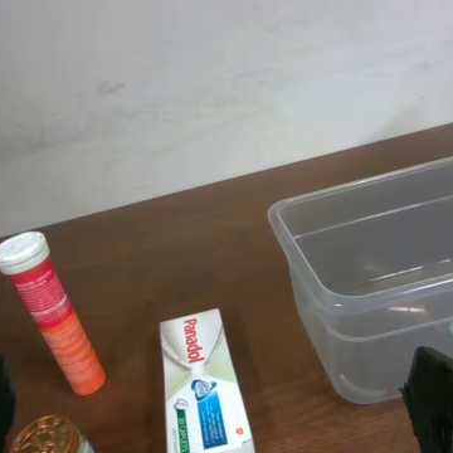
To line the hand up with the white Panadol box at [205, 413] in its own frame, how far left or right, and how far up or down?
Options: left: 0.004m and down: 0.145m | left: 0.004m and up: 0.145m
left: 0.004m and down: 0.145m
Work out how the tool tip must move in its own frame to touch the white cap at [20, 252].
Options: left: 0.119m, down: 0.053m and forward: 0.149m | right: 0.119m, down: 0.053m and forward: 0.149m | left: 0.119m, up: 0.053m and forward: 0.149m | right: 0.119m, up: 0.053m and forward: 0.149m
left: 0.119m, down: 0.053m and forward: 0.149m
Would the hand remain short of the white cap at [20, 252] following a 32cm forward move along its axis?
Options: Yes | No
No
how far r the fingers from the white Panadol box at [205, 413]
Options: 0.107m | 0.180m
0.180m
